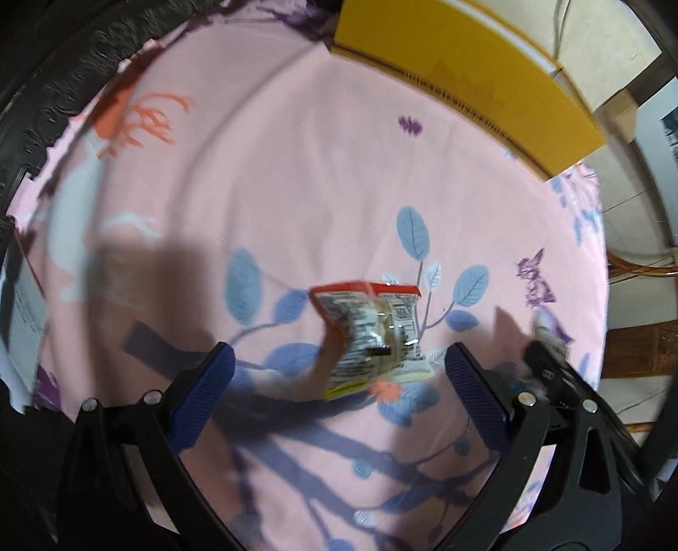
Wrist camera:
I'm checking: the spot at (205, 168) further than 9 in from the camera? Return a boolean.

False

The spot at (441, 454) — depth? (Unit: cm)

Approximately 15.2 cm

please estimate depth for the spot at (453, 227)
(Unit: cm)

Approximately 19.9 cm

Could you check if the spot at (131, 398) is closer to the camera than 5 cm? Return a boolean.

False

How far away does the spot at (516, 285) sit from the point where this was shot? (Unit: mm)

Approximately 202 mm

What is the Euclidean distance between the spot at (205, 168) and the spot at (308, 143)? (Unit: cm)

Approximately 8.3 cm

